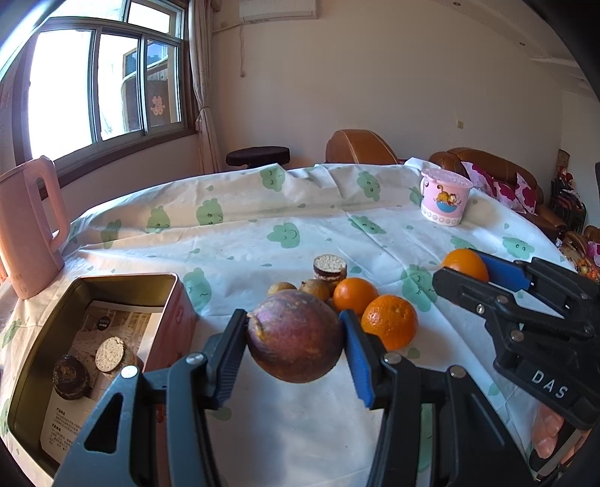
I'd like to know the distance between the table near 263,232 and the round cake near 330,267.
A. 142mm B. 97mm C. 208mm D. 305mm
A
Give the depth of the round fruit near 295,337 relative to the camera.
A. 188mm B. 90mm C. 43mm D. 21mm
B
how far away is the round cake near 330,267 from the camera in this shot
A. 209mm B. 391mm
A
Who's farther from the camera here, point 178,138 or the cup near 445,202?
A. point 178,138 B. the cup near 445,202
A
What's the camera's distance to the table near 263,232?
A. 320mm B. 209mm C. 752mm D. 491mm
A
Estimate depth: the open tin near 124,285.
A. 363mm B. 255mm C. 179mm
C
which is deeper point 284,379 or point 308,408
A. point 308,408 B. point 284,379
A
